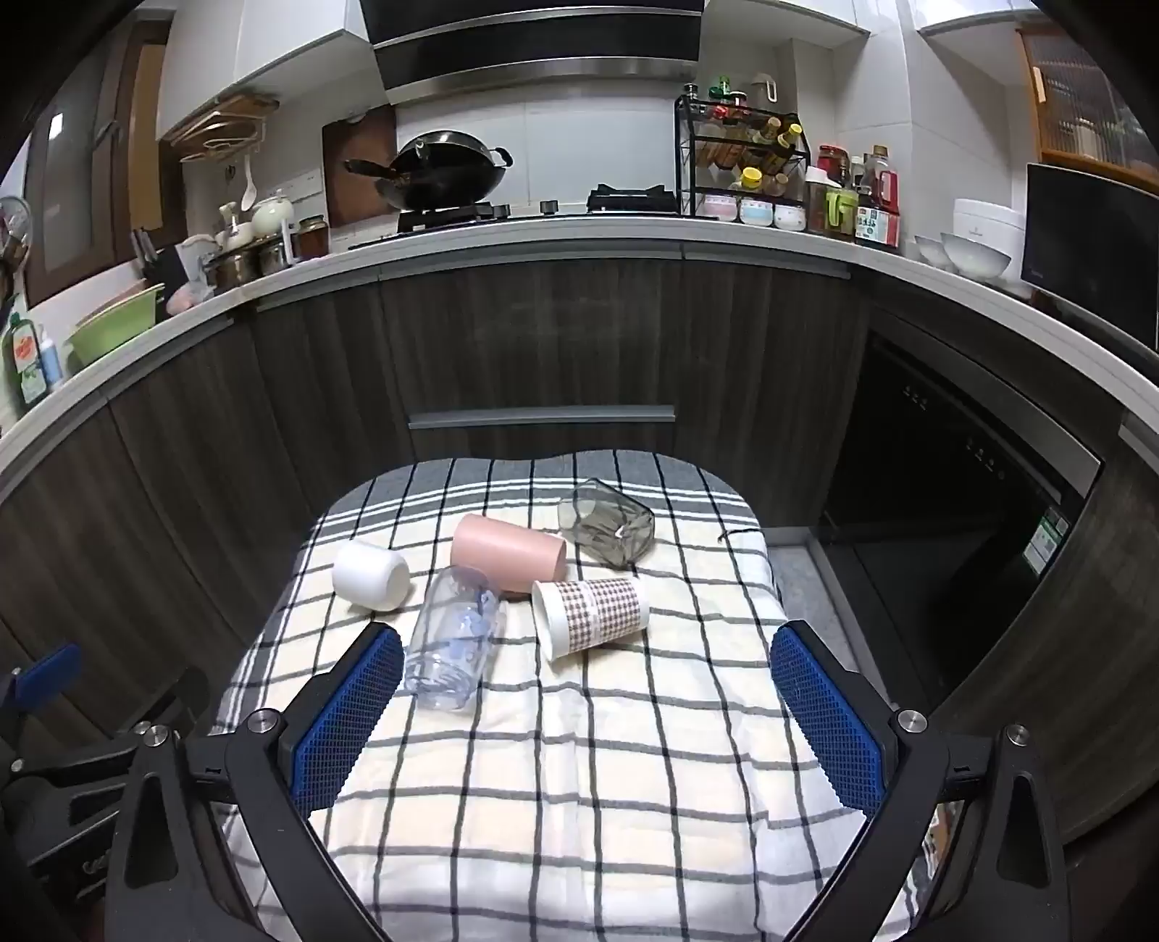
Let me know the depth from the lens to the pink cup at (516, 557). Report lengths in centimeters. 42.3 cm
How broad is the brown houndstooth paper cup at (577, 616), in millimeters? 58 mm
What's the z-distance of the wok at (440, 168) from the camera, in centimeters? 73.6 cm
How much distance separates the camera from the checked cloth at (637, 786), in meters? 0.287 m
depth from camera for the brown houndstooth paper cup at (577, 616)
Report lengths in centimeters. 36.1 cm
